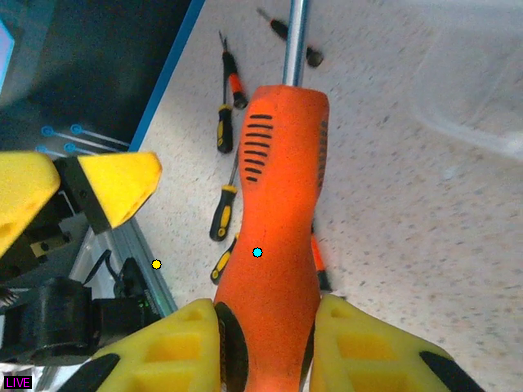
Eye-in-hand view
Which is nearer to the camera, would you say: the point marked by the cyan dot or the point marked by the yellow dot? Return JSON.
{"result": "point marked by the cyan dot"}
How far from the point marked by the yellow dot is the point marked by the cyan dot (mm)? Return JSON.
{"result_mm": 417}
